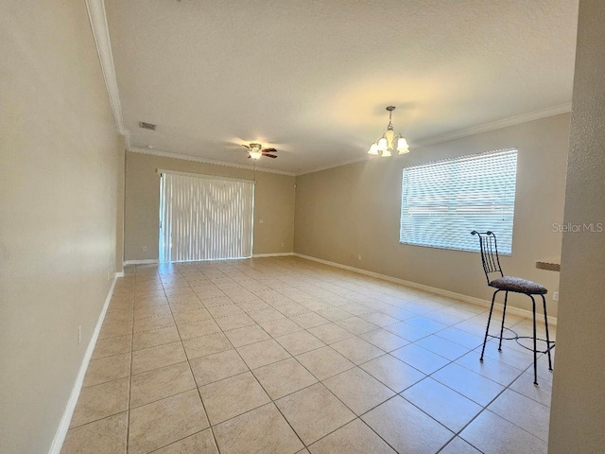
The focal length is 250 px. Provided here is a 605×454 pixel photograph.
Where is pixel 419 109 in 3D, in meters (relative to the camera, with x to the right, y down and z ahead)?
(1.47, -1.48, 3.17)

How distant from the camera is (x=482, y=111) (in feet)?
10.4

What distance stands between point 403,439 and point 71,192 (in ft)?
7.94

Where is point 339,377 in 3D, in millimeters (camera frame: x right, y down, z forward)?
(286, 1154, 1935)

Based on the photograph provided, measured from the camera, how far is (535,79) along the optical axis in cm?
248

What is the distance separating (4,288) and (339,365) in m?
2.04

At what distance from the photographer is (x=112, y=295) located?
11.6ft

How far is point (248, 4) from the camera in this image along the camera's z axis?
5.72 feet

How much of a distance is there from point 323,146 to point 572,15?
358 cm

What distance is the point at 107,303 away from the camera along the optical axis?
10.4ft

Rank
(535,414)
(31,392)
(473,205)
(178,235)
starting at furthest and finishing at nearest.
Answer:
(178,235) → (473,205) → (535,414) → (31,392)

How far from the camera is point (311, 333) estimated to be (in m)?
2.66

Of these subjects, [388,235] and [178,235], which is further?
[178,235]

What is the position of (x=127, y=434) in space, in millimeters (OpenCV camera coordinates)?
(-953, 1127, 1373)

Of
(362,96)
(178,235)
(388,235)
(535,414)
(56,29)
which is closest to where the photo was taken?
(56,29)

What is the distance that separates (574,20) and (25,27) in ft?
10.1

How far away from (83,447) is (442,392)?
86.0 inches

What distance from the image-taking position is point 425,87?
2672 mm

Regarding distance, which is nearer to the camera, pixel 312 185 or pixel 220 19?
pixel 220 19

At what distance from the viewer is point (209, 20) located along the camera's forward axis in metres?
1.90

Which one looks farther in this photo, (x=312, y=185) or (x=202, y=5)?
(x=312, y=185)

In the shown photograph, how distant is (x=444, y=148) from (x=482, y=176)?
2.49ft

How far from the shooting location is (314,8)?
175 centimetres
